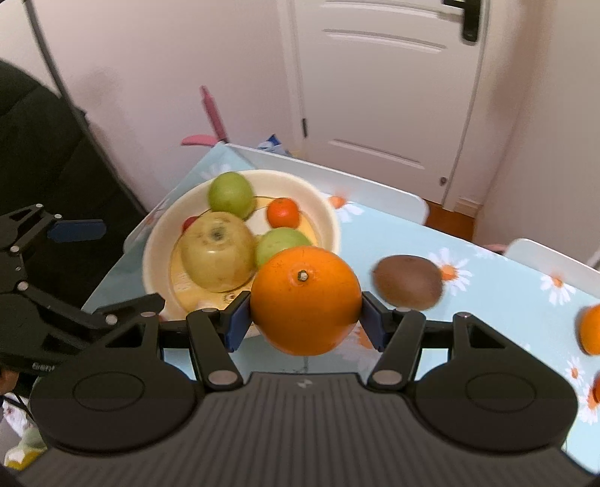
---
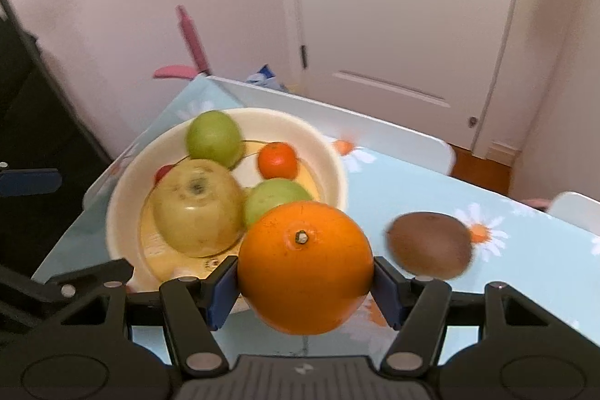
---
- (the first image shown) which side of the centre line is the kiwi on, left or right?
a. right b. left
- a. right
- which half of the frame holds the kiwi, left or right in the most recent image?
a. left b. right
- b. right
